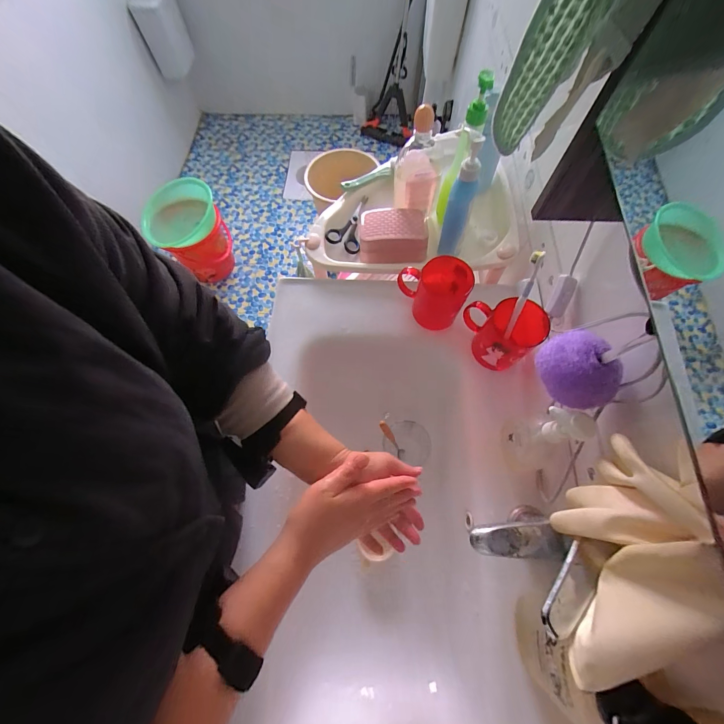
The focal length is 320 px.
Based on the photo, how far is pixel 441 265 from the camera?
0.50 metres

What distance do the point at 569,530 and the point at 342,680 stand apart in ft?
1.36

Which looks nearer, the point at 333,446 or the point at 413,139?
the point at 333,446

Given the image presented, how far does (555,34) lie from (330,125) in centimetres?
221.8

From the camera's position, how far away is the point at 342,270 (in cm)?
60.5

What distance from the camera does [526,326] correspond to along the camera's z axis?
19.28 inches

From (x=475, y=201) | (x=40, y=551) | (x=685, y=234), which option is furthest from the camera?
(x=685, y=234)

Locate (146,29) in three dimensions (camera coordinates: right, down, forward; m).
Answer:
(-0.971, -1.501, 1.427)

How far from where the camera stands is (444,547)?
57.9cm

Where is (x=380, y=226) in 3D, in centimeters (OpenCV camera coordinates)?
(3.6, -26.0, 60.8)

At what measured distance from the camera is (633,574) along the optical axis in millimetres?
246

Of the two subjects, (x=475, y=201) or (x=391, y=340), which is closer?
(x=391, y=340)

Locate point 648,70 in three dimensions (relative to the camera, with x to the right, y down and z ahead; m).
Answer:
(0.199, -0.202, 0.220)

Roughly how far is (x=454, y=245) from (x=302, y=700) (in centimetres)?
73.7

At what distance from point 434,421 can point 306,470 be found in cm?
32.6

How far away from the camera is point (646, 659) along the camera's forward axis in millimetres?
223

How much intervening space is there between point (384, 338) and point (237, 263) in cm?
139.9

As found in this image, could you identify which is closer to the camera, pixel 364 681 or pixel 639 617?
pixel 639 617

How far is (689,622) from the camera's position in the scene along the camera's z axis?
204 millimetres

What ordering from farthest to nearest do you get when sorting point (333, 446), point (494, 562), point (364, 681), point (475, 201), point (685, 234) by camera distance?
point (685, 234) → point (475, 201) → point (494, 562) → point (364, 681) → point (333, 446)

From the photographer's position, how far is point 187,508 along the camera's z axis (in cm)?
20.0

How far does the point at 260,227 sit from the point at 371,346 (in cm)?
152.6

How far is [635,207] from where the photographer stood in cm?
180.8
